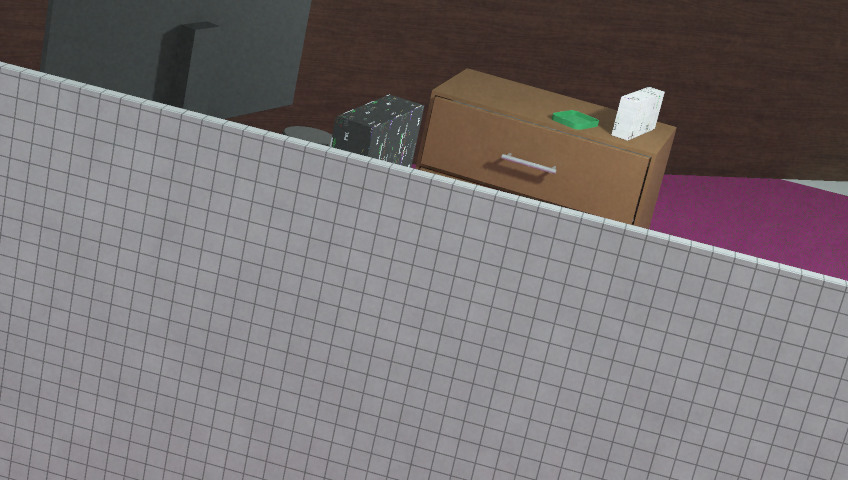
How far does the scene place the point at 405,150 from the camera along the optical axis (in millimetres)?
2250

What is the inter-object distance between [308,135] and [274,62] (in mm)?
137

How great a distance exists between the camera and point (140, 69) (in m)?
2.09

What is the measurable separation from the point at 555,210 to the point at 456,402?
25.6 centimetres

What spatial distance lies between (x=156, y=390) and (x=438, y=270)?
0.38 meters

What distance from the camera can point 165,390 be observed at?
1.84m

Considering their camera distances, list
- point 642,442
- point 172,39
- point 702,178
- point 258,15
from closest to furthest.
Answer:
1. point 642,442
2. point 172,39
3. point 258,15
4. point 702,178

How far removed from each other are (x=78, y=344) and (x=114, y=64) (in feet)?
1.32

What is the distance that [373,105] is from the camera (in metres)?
2.21

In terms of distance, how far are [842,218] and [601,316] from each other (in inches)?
191.97

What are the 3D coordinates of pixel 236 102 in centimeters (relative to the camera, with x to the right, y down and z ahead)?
(-27.6, -20.2, 230.5)

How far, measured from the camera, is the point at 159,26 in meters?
2.09

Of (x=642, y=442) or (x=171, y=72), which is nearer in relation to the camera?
(x=642, y=442)

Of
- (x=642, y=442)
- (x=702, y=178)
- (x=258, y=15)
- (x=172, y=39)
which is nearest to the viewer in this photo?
(x=642, y=442)

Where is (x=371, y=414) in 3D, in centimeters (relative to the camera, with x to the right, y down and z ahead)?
(-6.0, 20.0, 179.8)

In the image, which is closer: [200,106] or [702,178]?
[200,106]

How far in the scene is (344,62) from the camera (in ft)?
18.14

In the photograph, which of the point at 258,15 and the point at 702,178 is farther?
the point at 702,178

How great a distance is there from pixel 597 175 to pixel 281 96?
1189mm

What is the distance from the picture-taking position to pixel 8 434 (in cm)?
189.9

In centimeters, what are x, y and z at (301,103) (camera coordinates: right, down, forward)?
(-43.1, -48.1, 551.8)

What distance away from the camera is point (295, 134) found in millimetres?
2290

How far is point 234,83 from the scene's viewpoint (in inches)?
89.92
